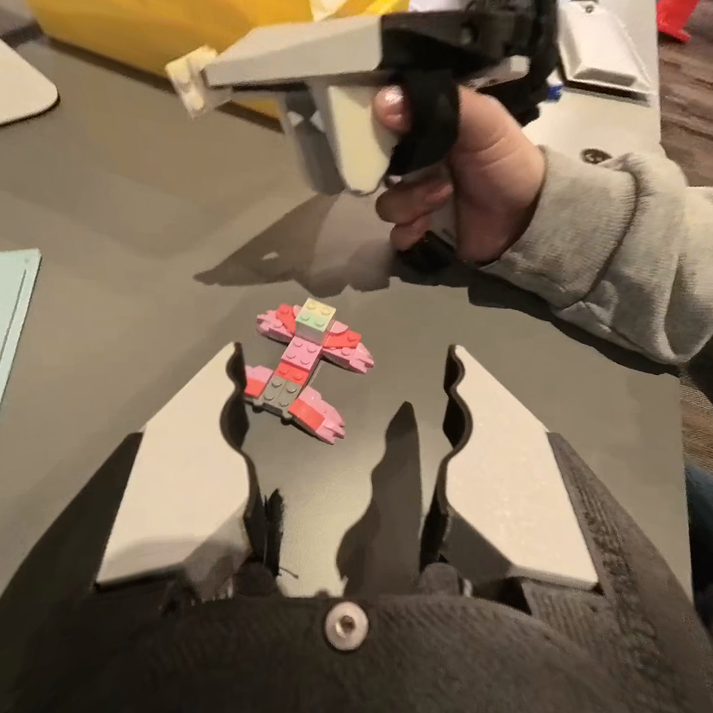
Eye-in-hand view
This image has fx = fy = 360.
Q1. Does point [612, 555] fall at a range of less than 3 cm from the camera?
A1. No

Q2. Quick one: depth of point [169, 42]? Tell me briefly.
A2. In camera coordinates, point [169, 42] has a depth of 30.3 cm.

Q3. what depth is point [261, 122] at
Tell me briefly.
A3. In camera coordinates, point [261, 122] has a depth of 31.7 cm.

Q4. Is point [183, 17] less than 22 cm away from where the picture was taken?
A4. No

